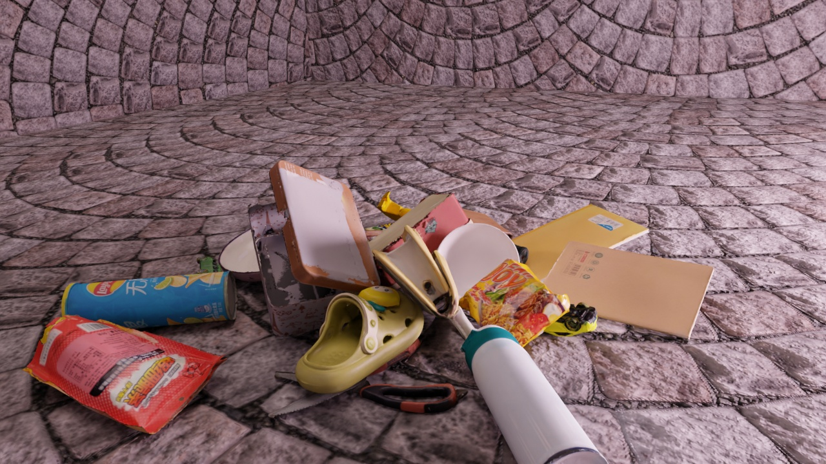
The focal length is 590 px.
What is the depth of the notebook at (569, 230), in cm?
96.6
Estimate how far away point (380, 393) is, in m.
0.657
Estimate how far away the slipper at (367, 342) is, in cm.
68.3
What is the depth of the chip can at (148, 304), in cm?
80.5
